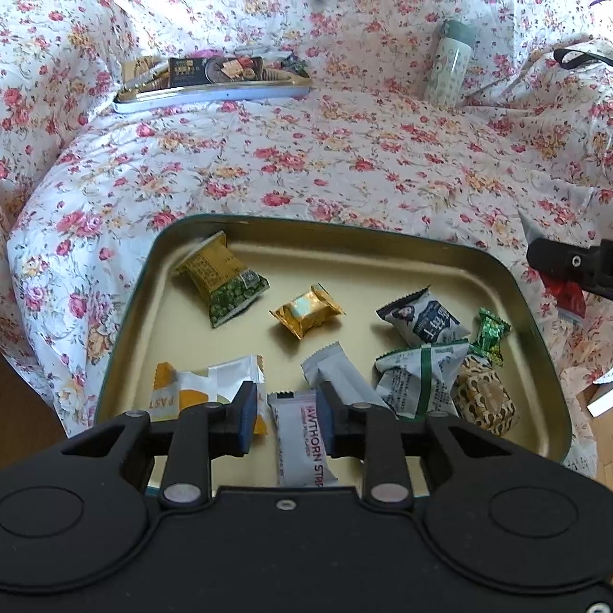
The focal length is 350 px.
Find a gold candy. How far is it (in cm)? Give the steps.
Position in the image: (314, 307)
Edge pixels: (298, 297), (315, 326)
Apparent span = sqrt((315 - 298)**2 + (326 - 297)**2) = 34 px
Physical span ~ 2.4 cm
Distance from the camera = focal length * physical span / apparent span = 350 * 2.4 / 34 = 24.7 cm
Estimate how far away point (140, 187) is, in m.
0.317
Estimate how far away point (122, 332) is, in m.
0.202
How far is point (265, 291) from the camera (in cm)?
26.5
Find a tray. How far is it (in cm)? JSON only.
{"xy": [364, 267], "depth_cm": 29.0}
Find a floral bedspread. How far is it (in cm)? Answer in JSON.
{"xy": [544, 143], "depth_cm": 39.7}
